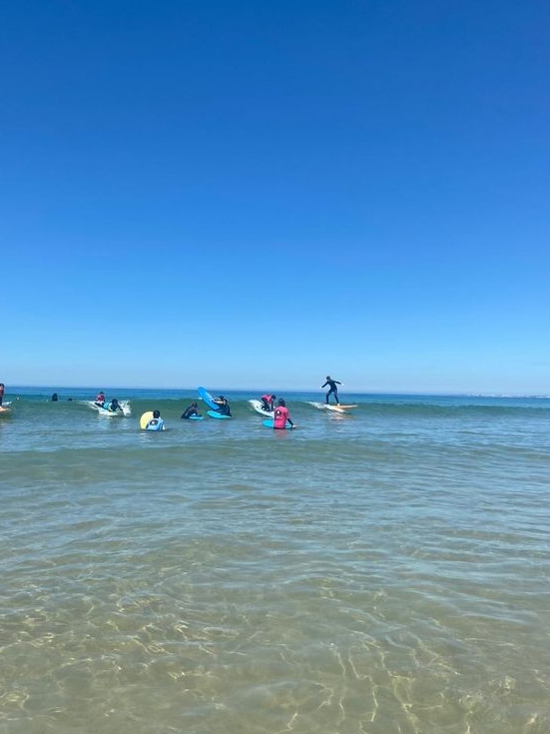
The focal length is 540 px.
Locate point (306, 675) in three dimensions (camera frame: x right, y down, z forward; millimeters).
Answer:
(300, 2959, 5228)

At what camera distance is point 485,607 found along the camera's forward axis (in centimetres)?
684

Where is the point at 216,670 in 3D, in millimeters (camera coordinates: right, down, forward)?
(-575, 2951, 5262)

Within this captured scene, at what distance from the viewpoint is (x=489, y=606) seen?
271 inches

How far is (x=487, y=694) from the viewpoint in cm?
500

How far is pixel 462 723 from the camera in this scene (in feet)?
15.0

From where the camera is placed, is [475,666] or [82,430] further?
[82,430]

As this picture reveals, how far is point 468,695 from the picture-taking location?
16.4 feet

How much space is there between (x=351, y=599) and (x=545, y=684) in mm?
2395

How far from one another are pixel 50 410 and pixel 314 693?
142 ft

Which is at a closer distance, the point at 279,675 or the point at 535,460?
the point at 279,675

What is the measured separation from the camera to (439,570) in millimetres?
8085

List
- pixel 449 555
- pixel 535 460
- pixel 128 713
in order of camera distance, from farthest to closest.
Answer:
pixel 535 460 > pixel 449 555 > pixel 128 713

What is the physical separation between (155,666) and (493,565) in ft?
17.6

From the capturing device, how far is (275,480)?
15476mm

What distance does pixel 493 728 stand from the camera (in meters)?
4.51

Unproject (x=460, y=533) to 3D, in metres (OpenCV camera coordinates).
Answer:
(3.36, 3.05, 10.05)

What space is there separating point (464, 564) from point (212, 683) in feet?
15.7

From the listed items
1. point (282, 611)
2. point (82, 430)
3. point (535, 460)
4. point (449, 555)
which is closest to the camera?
point (282, 611)

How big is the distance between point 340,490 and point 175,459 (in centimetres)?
718

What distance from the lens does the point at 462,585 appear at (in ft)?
24.7

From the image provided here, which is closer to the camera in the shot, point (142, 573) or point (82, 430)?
point (142, 573)

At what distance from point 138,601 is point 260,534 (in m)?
3.28
